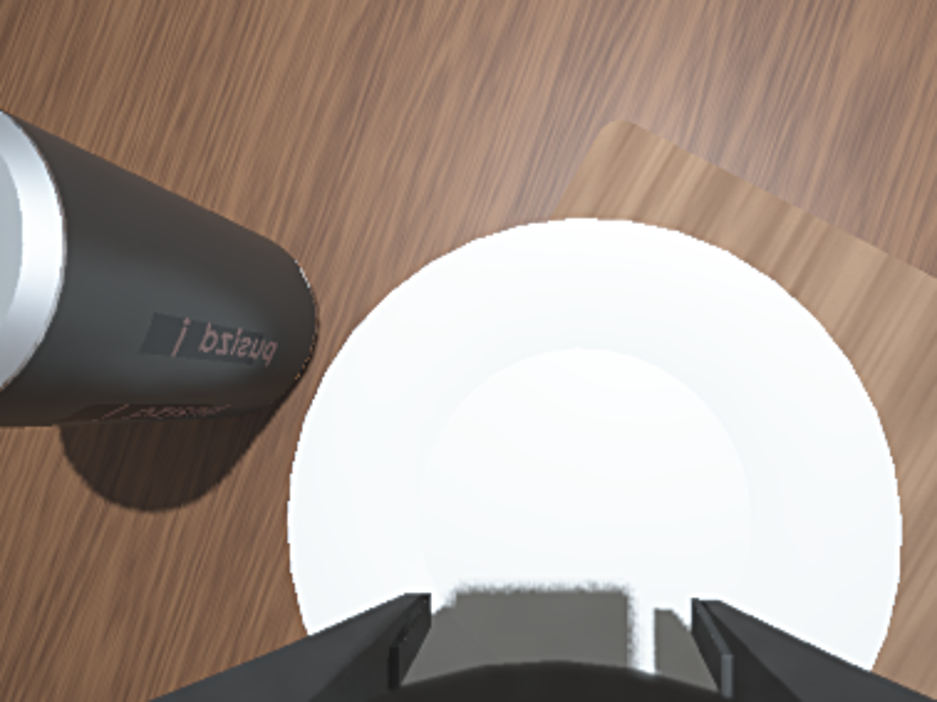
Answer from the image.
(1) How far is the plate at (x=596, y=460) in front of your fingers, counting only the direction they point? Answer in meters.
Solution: 0.067 metres
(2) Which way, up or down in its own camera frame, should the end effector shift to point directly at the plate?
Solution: Up
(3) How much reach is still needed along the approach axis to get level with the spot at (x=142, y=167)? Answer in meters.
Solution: 0.091 metres
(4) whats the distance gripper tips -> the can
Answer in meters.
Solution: 0.129 metres
